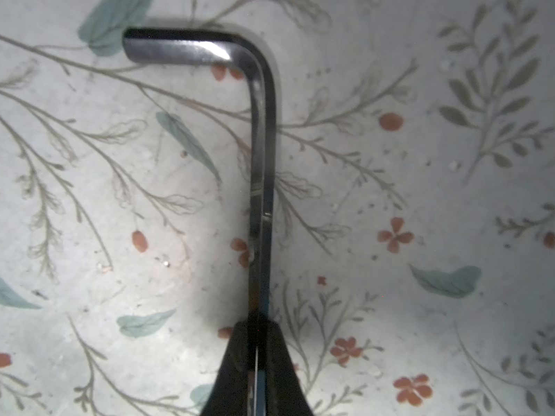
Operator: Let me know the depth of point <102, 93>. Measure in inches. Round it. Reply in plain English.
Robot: 3 in, roughly.
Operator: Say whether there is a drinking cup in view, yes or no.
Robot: No, there isn't.
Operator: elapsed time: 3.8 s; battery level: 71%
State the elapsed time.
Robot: The elapsed time is 3.8 s.
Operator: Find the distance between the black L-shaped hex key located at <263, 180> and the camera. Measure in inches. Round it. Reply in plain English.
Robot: 3 in, roughly.
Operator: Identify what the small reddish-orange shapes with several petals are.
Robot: They are flowers printed on the patterned surface.
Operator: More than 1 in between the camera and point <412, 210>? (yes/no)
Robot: Yes
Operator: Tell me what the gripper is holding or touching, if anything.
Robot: The gripper's jaws are at the long arm of a metal L-shaped hex key.
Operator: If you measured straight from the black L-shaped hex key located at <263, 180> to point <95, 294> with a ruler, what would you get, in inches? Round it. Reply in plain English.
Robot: Around 3 in.
